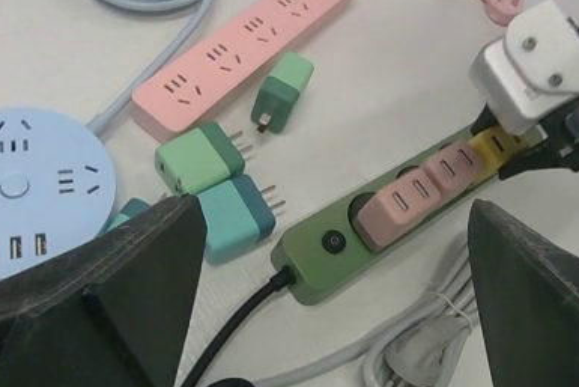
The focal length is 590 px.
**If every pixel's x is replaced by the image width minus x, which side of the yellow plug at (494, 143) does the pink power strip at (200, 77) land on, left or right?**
right

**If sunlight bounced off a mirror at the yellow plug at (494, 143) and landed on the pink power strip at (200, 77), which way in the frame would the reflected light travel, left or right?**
left

